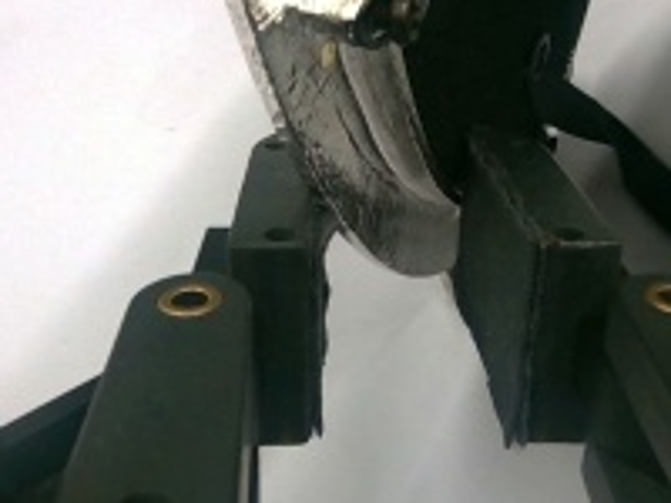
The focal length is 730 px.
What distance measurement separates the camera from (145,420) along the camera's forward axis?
62mm

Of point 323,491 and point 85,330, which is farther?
point 85,330

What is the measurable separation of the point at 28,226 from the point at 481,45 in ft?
0.443

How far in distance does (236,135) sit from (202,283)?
11.8 cm

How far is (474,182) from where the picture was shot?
10.1cm

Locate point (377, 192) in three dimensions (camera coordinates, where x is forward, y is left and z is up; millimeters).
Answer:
(97, -6, 8)

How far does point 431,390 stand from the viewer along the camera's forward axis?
0.477 feet

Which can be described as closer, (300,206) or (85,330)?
(300,206)

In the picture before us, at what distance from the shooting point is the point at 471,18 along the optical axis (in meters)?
0.095

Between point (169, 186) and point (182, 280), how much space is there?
0.111 metres

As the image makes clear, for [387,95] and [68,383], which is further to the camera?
[68,383]

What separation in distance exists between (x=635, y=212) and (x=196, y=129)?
113 millimetres

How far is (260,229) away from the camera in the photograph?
8.6cm

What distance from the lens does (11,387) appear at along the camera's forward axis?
0.163m

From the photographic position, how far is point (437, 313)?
15.5cm

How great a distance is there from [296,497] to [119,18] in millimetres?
164

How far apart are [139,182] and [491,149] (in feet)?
0.375

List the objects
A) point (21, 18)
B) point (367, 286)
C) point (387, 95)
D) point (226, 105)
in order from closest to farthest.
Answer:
point (387, 95) → point (367, 286) → point (226, 105) → point (21, 18)

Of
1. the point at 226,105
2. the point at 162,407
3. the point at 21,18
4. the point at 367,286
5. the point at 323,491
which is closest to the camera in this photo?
the point at 162,407

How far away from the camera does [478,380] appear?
0.475 feet

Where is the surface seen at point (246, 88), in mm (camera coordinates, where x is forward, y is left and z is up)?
(202, 25, 45)

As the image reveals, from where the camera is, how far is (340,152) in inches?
3.58

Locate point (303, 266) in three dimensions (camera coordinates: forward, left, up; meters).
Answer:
(0.083, 0.004, -0.002)
